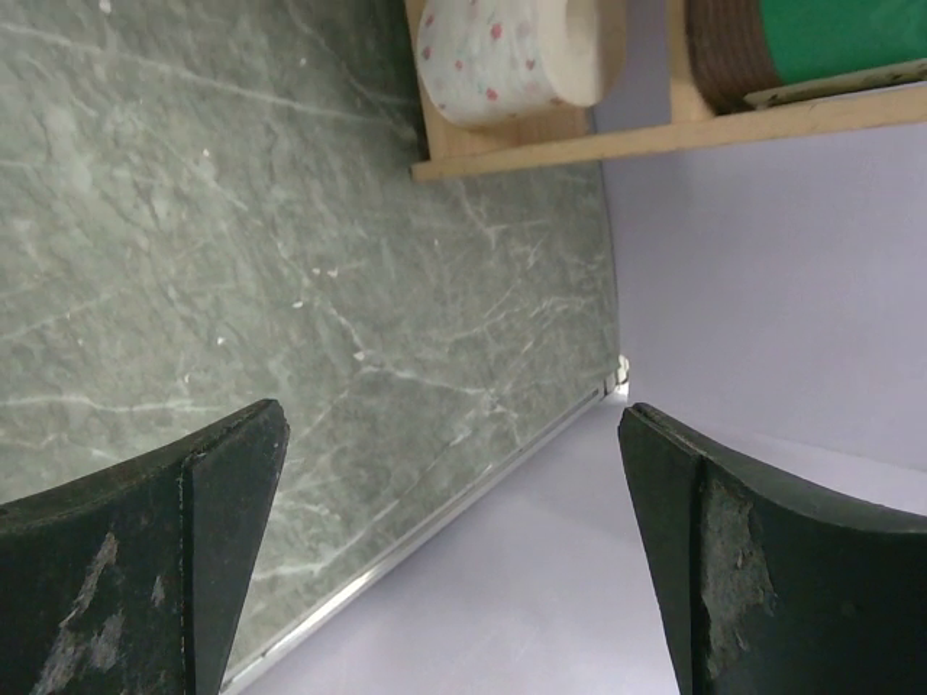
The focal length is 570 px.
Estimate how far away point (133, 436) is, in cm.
39.1
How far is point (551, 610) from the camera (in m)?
0.527
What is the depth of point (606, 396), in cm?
82.9
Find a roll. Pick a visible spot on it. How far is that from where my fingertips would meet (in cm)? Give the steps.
Where the fingertips would meet: pixel (462, 408), depth ~ 14.9 cm
Roll: pixel (497, 61), depth ~ 37.8 cm
Forward = object depth - fingertip depth = 37.8 - 14.9 = 22.9 cm
Right of the fingertips ~ 1.9 cm
Down from the fingertips ~ -20.5 cm
Straight-line distance = sqrt(forward**2 + right**2 + down**2) = sqrt(22.9**2 + 1.9**2 + (-20.5)**2) = 30.8 cm
